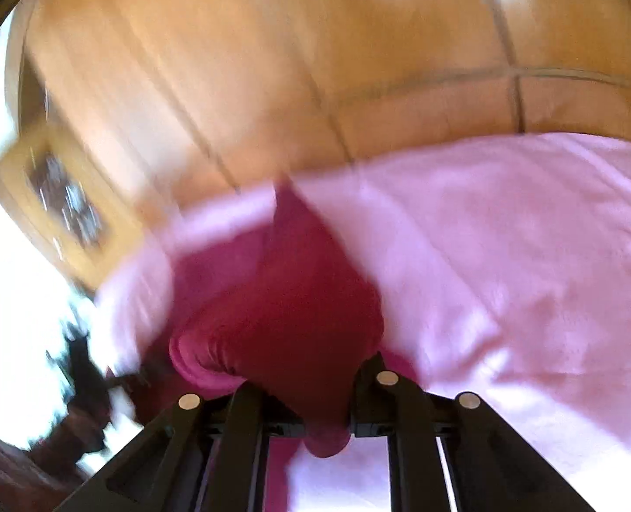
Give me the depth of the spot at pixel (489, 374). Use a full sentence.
The distance between the lens and the spot at pixel (489, 374) is 16.9 cm.
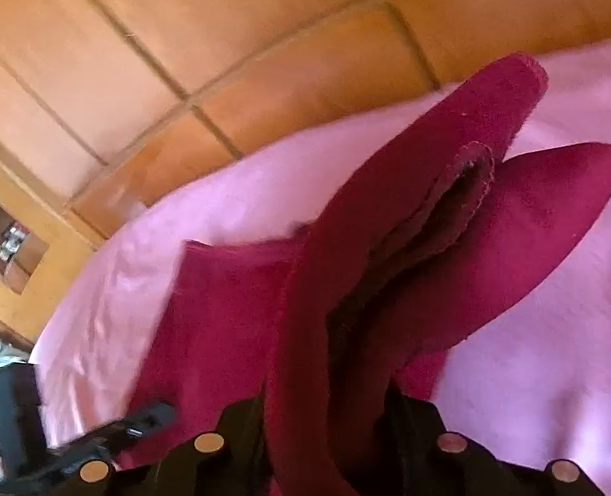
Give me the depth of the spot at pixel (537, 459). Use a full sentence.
The distance between the lens and the spot at pixel (537, 459) is 13.9 cm.
